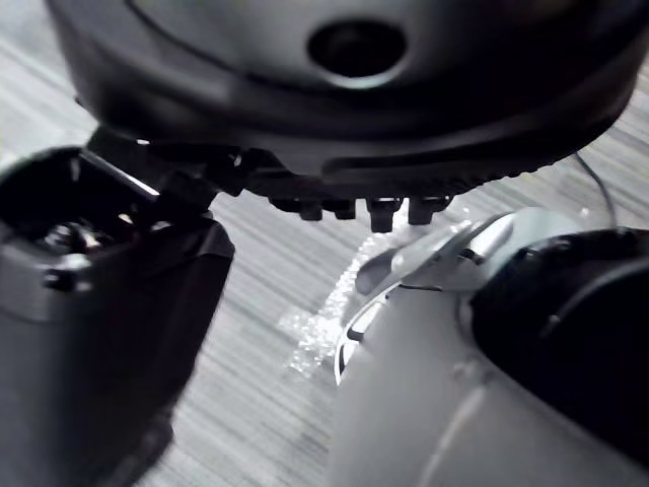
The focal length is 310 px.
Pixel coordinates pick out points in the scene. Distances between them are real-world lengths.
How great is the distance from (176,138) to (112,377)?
75 mm

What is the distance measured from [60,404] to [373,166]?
10.2 cm

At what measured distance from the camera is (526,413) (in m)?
0.103

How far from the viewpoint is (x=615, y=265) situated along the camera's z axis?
0.355 feet

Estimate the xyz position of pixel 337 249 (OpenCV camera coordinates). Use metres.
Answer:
(0.013, 0.000, 0.564)

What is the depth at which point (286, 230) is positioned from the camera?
22.84 inches

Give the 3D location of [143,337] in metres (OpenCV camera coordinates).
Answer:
(-0.055, 0.026, 0.090)

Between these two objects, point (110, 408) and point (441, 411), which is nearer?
point (110, 408)

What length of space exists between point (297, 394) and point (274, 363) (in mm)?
66

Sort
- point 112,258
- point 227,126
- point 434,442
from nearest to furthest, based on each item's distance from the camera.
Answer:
point 227,126
point 112,258
point 434,442

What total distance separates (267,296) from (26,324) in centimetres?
49.9

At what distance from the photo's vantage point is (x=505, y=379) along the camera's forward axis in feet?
0.391

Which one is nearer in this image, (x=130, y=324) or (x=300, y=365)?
(x=130, y=324)

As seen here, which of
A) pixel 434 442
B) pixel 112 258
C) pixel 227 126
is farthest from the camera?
pixel 434 442

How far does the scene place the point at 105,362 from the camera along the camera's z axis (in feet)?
0.280

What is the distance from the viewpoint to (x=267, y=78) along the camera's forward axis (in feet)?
0.145

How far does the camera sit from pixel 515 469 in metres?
0.093

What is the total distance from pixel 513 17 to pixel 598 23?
0.037ft

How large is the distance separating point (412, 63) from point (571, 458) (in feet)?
0.351

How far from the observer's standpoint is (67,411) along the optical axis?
8.4 centimetres

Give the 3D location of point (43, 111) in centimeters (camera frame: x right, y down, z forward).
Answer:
(-60.9, -29.4, 63.9)

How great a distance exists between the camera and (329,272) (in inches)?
22.05
